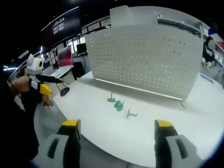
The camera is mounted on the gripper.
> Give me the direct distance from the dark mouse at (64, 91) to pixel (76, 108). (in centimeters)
Best guess: 24.0 cm.
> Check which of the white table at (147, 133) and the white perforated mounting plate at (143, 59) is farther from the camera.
It's the white perforated mounting plate.
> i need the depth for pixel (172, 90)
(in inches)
Roughly 12.8 in from the viewpoint.
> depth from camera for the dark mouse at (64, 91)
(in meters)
Somewhere near 0.486 m.
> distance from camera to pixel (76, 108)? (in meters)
It's roughly 0.364 m from the lens.
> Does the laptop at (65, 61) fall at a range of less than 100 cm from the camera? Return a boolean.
True
